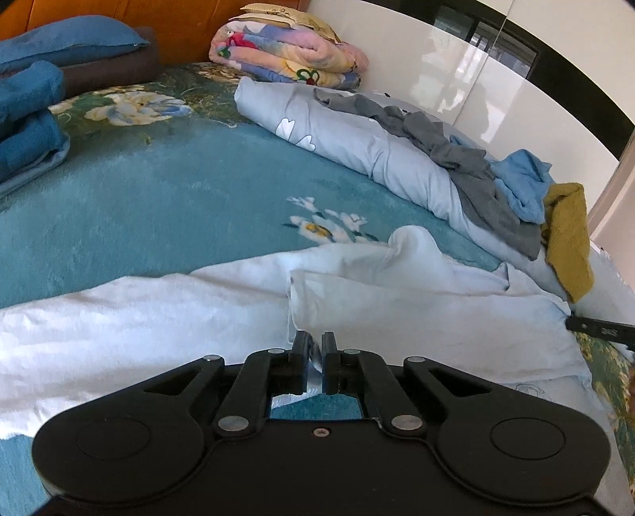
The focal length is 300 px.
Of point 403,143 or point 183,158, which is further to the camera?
point 403,143

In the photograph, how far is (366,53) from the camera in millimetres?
1382

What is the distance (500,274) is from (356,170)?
0.255 metres

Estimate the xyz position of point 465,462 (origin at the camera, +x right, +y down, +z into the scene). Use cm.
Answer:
(2.8, 3.9, 4.4)

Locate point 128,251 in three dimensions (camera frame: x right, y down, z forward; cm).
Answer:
(-14.2, -0.9, 18.3)

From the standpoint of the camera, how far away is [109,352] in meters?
0.120

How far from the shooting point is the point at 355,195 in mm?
376

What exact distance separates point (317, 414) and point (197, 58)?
1.124m

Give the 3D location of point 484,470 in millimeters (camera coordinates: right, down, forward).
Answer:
(31, 40, 40)

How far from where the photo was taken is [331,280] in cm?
20.5

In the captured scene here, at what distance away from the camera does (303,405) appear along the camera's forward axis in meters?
0.148

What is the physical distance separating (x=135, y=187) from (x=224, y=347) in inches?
7.65

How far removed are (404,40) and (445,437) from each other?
1.827m

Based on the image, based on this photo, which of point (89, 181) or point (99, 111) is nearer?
point (89, 181)

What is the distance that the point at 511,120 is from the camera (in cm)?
127.4

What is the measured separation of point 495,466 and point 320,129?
0.437 meters

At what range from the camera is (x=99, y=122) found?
316mm

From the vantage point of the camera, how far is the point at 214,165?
315mm

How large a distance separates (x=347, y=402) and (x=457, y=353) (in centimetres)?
10.5

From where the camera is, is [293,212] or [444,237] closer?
[293,212]

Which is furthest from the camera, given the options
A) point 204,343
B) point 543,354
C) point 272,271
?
point 543,354

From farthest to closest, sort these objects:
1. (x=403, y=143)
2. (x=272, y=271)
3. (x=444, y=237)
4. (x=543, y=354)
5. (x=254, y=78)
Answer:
(x=254, y=78)
(x=403, y=143)
(x=444, y=237)
(x=543, y=354)
(x=272, y=271)

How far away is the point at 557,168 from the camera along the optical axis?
4.154ft
